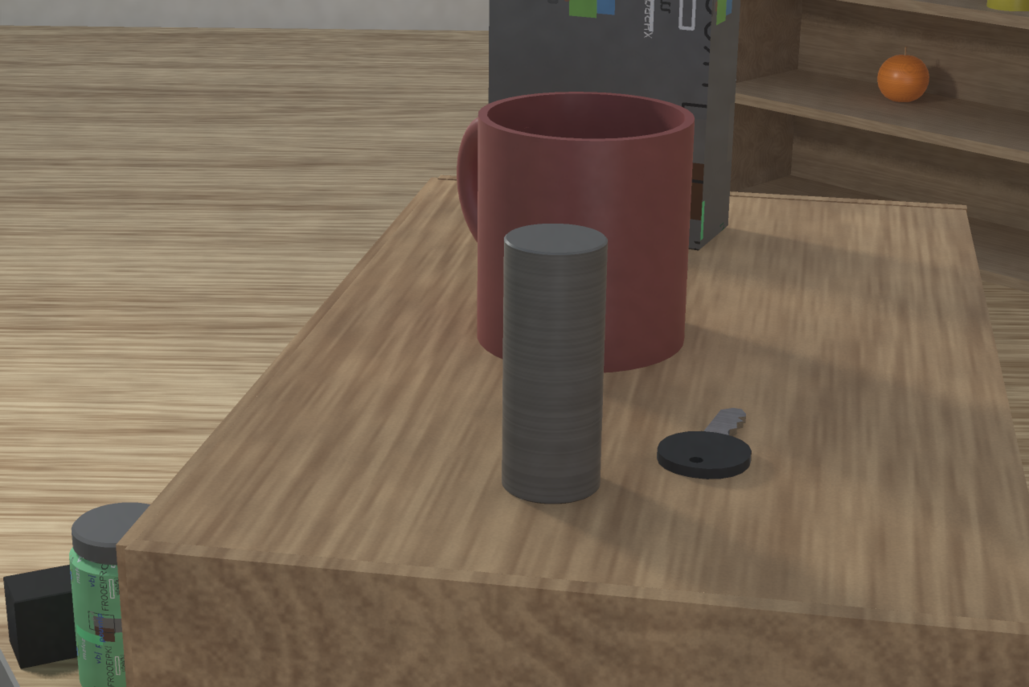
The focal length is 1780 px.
point (82, 95) farther than the key at (708, 449) by: 2284 millimetres
point (231, 524) observed depth: 467 millimetres
the cylinder at (553, 361) z distance from camera: 466 millimetres
viewer distance to the mug at (592, 195): 552 millimetres
